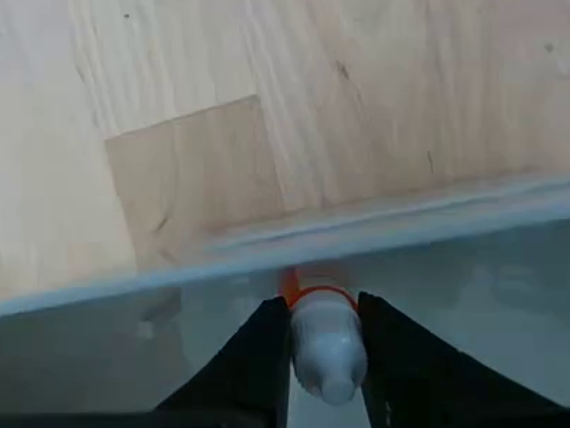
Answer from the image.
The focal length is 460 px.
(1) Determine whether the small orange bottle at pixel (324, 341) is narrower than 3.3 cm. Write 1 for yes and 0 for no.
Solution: 1
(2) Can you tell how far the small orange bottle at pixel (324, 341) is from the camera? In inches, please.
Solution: I'd estimate 3 in.
